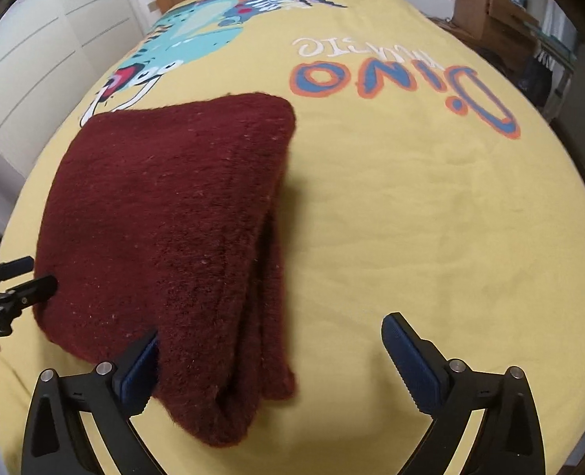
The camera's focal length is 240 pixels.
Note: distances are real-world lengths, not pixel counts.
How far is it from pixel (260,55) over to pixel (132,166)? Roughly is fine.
Roughly 35 cm.
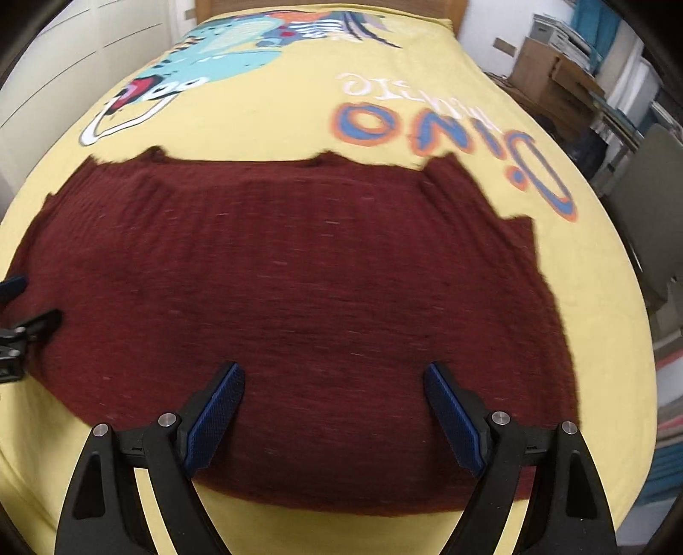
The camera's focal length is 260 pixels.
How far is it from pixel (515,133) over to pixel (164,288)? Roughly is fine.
Roughly 54 cm.
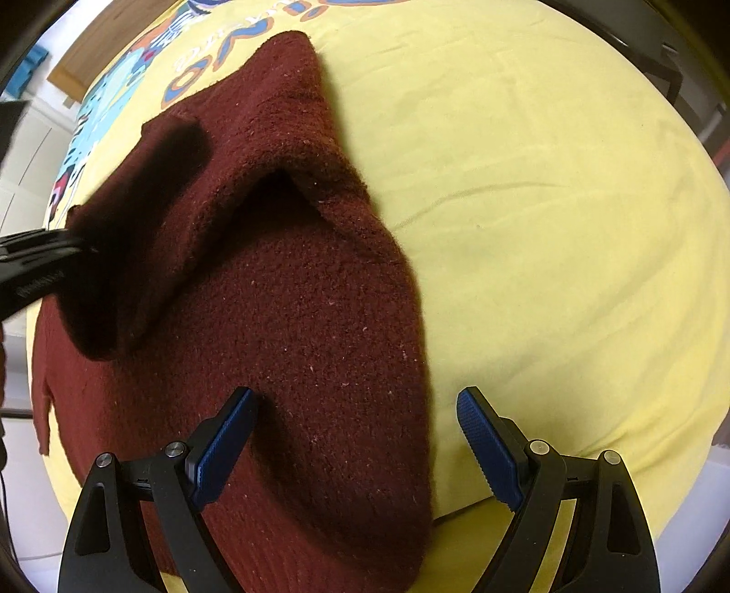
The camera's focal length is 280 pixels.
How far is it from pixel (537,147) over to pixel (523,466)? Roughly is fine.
Roughly 15 cm.
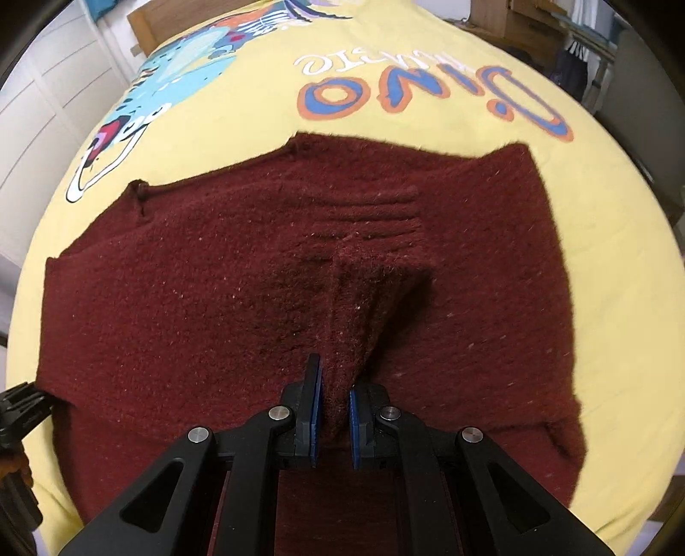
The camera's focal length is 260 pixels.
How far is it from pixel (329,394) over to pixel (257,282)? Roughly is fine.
Roughly 7 cm.
